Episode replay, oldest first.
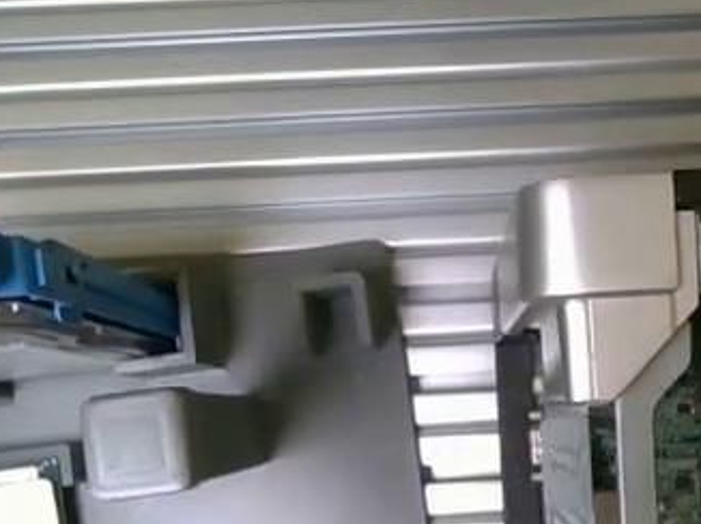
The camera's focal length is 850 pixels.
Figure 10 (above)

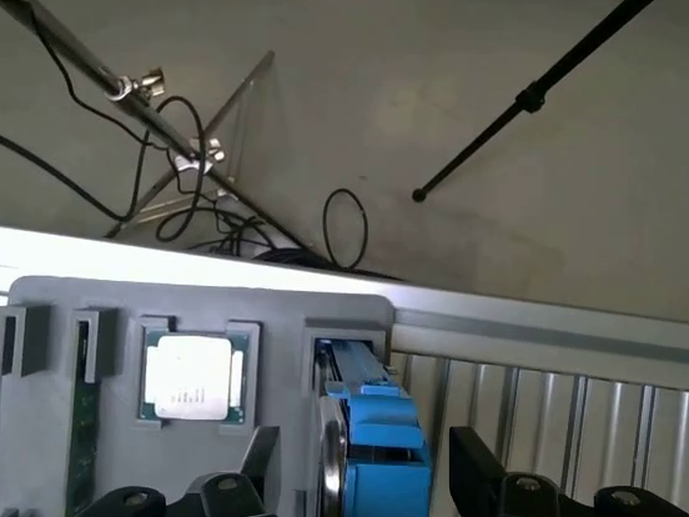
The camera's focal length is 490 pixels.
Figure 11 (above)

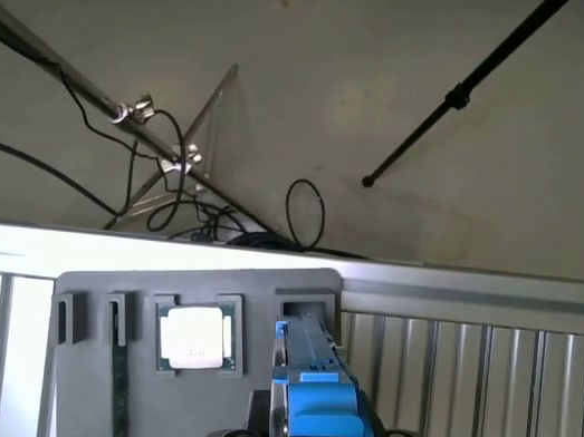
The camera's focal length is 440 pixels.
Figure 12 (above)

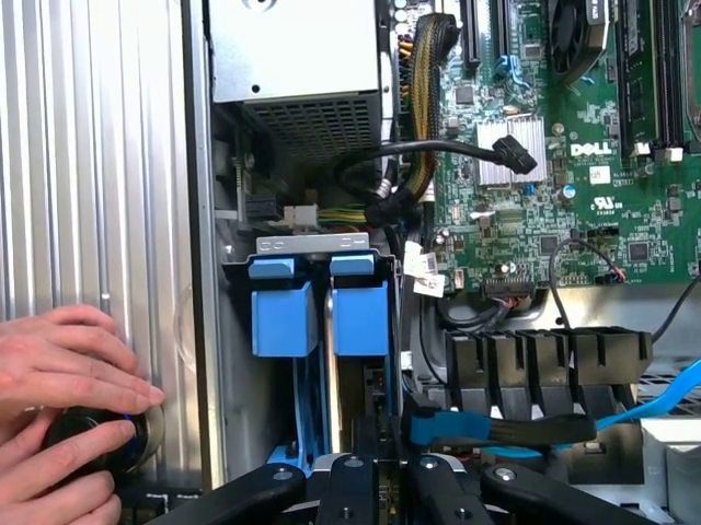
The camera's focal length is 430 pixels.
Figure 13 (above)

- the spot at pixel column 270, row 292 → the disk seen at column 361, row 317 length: 4 cm
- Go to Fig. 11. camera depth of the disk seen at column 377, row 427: 11 cm
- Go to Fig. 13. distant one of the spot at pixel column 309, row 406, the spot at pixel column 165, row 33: The spot at pixel column 165, row 33
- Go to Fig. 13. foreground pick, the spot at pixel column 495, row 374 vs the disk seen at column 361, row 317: The disk seen at column 361, row 317
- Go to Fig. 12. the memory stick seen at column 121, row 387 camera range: 30 cm
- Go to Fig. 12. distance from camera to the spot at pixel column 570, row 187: 120 cm
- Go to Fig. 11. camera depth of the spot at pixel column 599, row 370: 28 cm
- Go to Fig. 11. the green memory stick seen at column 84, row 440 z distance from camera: 24 cm
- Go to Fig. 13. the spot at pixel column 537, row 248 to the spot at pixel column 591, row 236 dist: 4 cm
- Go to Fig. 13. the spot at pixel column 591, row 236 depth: 29 cm
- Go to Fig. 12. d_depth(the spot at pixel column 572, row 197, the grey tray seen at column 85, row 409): 90 cm
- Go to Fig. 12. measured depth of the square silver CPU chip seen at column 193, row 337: 30 cm
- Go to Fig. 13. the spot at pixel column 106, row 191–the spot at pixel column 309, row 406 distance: 27 cm
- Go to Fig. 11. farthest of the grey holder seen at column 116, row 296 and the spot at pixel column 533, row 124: The spot at pixel column 533, row 124
